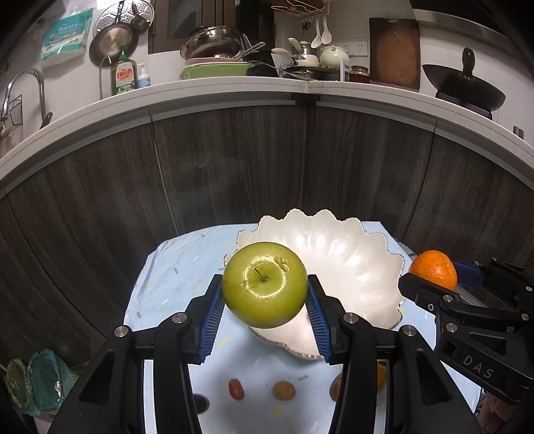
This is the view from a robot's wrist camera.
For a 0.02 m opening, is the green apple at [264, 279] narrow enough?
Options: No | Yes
No
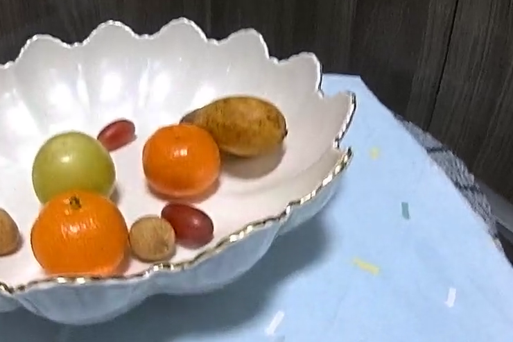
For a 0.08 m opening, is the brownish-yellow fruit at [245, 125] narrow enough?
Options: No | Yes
Yes
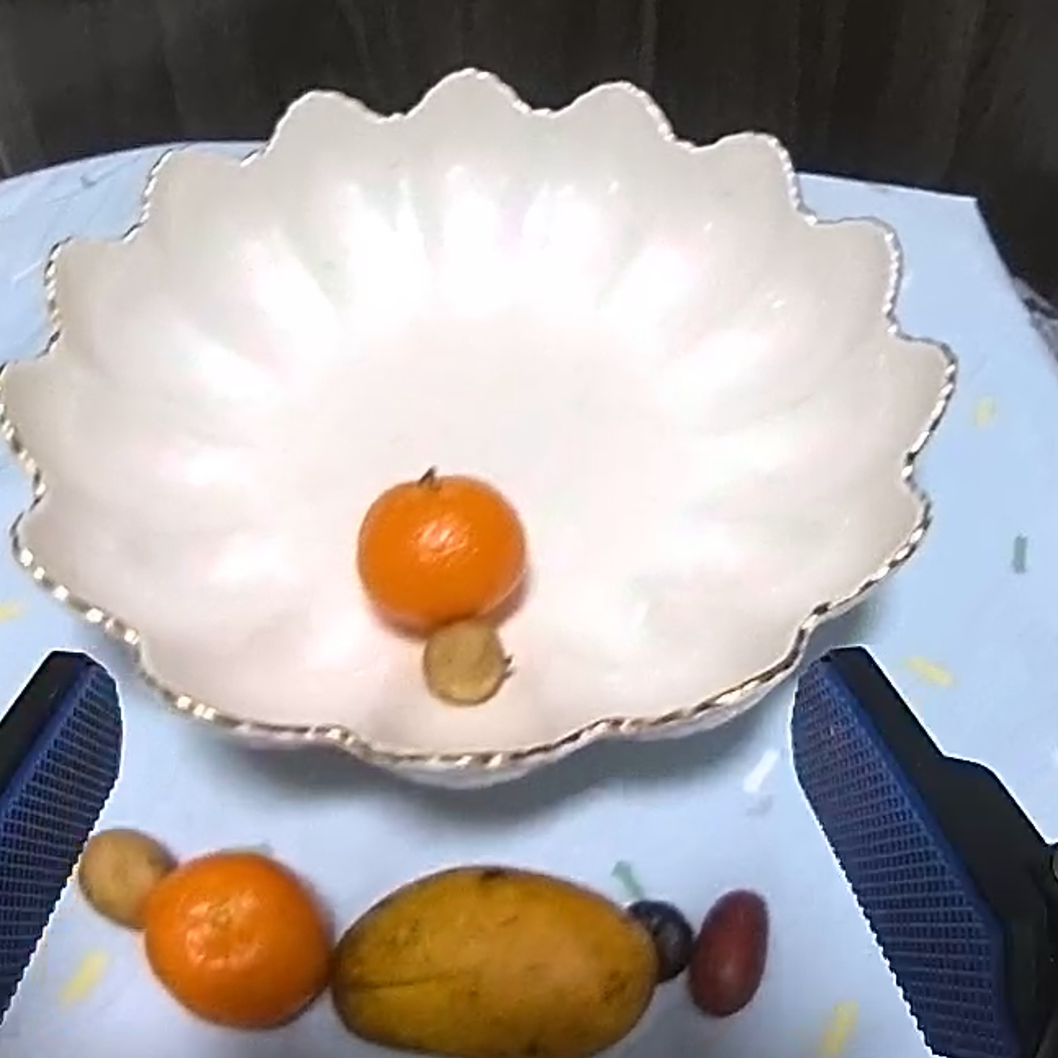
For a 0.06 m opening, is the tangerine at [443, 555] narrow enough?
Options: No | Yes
Yes
